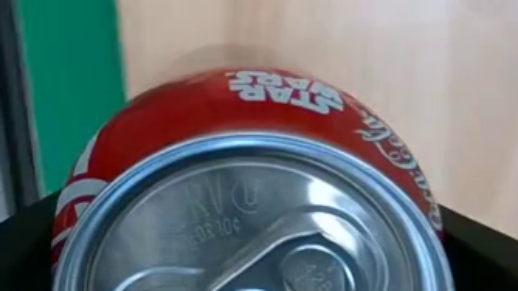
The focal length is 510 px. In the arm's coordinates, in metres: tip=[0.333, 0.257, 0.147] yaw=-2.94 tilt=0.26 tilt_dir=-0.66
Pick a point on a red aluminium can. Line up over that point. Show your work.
Red aluminium can: pixel (253, 249)
Spot straight below the gripper: (233, 210)
Offset right in the picture ≈ 0.005 m
Offset up in the picture ≈ 0.008 m (measured in the arm's xy plane; from this camera angle, the point appears below the landing spot)
Picture right, in the arm's axes = (cos(yaw), sin(yaw)) = (cos(-2.94), sin(-2.94)) = (-0.980, -0.200)
Picture up, in the arm's axes = (-sin(yaw), cos(yaw)) = (0.200, -0.980)
Move = offset right * picture right + offset up * picture up = 0.005 * (-0.980, -0.200) + 0.008 * (0.200, -0.980) = (-0.003, -0.009) m
Target = tip + move = (0.333, 0.257) + (-0.003, -0.009) = (0.330, 0.248) m
Distance to move = sqrt((-0.003)^2 + (-0.009)^2) = 0.009 m
Already lined up (within 0.02 m)? 0.009 < 0.02, so yes
